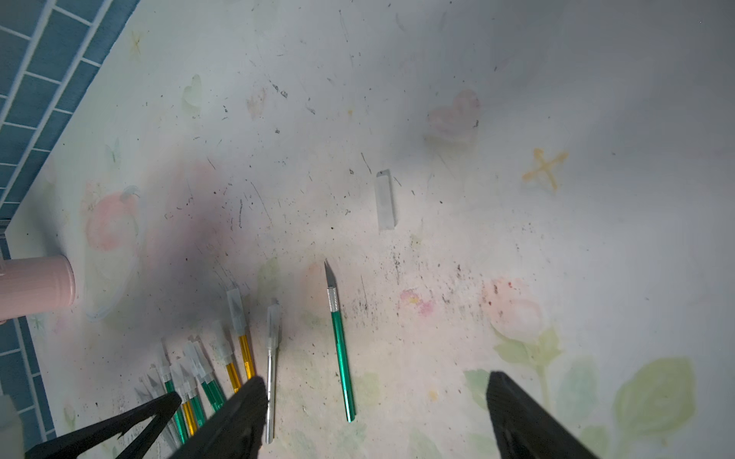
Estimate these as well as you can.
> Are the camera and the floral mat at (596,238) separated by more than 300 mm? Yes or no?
No.
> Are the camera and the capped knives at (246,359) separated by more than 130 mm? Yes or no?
Yes.
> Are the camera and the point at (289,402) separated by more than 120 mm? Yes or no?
Yes.
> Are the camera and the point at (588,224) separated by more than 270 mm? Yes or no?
No.
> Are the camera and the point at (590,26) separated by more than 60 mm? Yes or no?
Yes.
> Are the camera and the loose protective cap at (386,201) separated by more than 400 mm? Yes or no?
No.
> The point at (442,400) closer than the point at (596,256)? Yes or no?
No.
